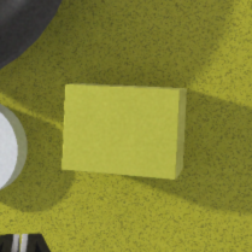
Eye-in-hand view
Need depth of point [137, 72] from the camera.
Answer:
~39.6 cm
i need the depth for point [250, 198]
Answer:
~38.9 cm
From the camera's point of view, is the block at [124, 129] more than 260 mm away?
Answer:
yes
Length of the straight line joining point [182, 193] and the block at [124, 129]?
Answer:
~7.0 cm
